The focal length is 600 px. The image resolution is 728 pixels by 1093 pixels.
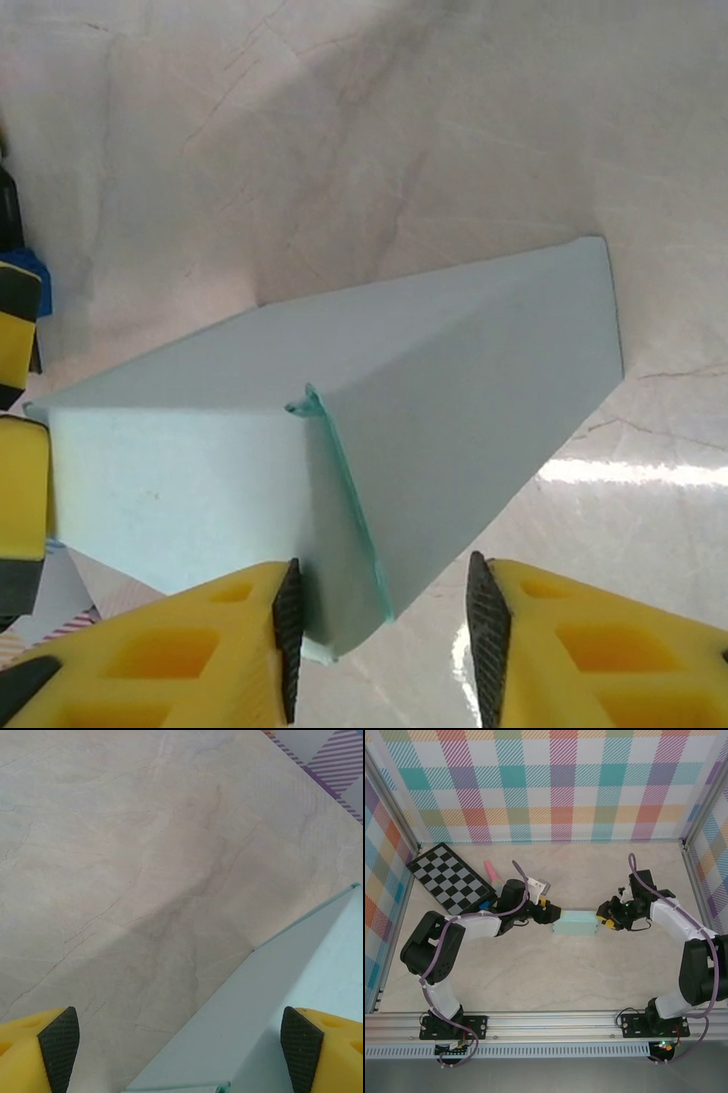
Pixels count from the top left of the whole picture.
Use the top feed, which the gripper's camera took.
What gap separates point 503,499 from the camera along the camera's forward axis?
0.116m

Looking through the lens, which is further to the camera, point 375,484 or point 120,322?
point 120,322

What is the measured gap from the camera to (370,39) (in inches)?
6.89

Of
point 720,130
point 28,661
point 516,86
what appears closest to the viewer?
point 28,661

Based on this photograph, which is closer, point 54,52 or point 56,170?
point 54,52

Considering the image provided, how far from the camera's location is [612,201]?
146mm

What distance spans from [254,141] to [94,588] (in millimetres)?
647

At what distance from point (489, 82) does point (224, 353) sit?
99mm

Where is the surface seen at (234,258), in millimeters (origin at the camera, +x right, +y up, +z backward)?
(-56, 46, -262)

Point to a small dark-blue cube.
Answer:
(45,303)

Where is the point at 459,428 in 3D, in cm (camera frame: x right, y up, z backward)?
(1.7, -1.1, -10.5)

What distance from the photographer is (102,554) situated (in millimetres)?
149

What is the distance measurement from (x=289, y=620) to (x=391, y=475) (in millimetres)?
26

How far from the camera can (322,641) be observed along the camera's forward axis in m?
0.088

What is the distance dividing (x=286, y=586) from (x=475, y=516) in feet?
0.138

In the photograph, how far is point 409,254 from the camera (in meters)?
0.195

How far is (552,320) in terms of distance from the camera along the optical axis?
12.9cm

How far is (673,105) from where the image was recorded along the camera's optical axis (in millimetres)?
129
